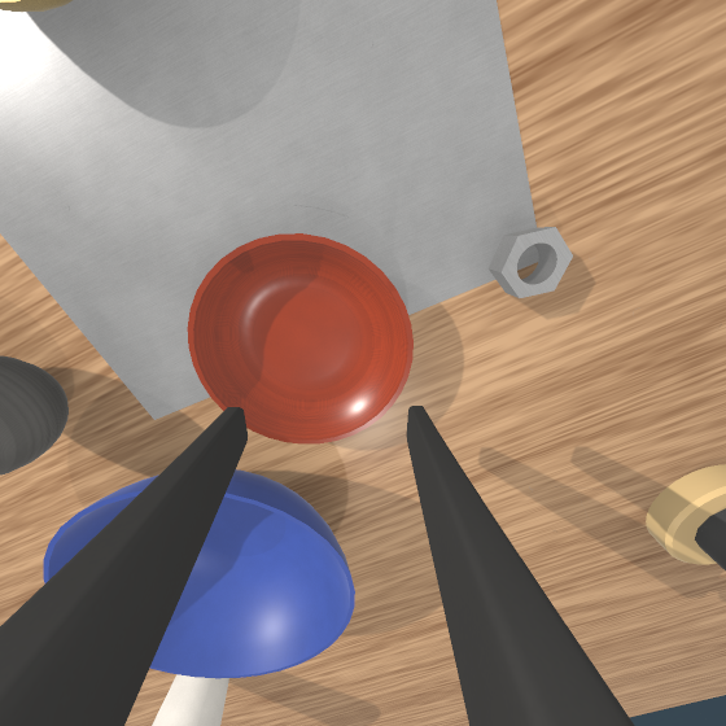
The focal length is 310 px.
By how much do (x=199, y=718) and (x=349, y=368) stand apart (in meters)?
0.34

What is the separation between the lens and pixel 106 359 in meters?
0.19

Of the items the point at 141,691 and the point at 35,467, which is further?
the point at 141,691

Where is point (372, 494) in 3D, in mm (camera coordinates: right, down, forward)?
(8, 103, 242)

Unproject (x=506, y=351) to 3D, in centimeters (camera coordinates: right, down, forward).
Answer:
(9.2, -0.7, 19.8)

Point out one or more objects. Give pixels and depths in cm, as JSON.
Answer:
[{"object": "nut", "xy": [545, 267], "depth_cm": 17.0}, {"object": "bowl", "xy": [301, 337], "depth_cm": 18.6}]

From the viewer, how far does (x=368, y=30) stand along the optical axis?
0.14 metres

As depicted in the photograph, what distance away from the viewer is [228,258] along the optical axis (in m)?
0.15

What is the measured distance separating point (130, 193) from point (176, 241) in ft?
0.10

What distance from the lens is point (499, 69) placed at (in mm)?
142

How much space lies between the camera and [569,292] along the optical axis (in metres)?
0.18

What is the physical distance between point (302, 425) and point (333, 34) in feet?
0.64

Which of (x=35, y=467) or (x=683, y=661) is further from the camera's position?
(x=683, y=661)

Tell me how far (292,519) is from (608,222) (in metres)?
0.24

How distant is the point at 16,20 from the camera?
13.1 cm

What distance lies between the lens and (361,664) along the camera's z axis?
13.35 inches

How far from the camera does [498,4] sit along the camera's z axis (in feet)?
0.44

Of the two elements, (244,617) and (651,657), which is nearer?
(244,617)
